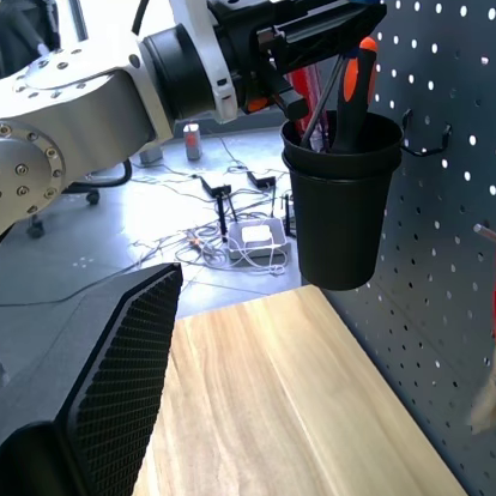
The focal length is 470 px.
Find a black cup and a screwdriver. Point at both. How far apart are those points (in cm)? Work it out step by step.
Black cup: pixel (339, 188), depth: about 29.6 cm
Screwdriver: pixel (358, 78), depth: about 28.6 cm
Difference across the image: about 6.7 cm
Depth difference = 29.6 - 28.6 = 1.0 cm
Total distance = sqrt(difference across the image^2 + depth difference^2) = sqrt(6.7^2 + 1.0^2) = 6.8 cm
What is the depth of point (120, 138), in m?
0.240
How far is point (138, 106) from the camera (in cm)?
24.0
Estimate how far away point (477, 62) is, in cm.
26.6
